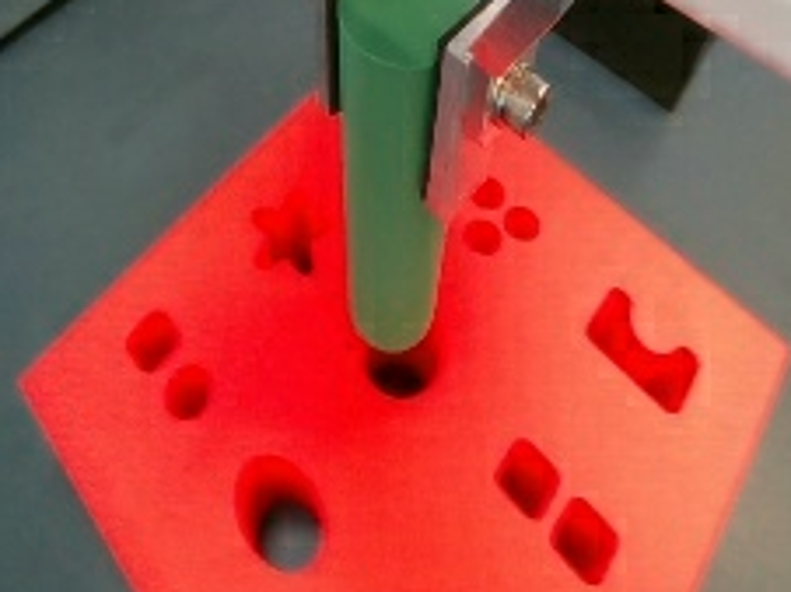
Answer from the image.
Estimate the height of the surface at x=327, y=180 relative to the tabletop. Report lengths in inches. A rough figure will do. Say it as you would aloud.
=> two inches
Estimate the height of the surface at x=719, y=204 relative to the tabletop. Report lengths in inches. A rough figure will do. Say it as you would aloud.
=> zero inches
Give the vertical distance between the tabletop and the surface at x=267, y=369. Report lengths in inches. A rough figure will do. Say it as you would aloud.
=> two inches
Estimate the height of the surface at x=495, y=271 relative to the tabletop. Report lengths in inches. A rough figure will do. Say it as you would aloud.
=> two inches
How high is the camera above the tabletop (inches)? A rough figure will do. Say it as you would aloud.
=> ten inches
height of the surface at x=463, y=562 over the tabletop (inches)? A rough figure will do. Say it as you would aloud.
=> two inches
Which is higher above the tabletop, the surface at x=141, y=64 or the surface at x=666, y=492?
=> the surface at x=666, y=492
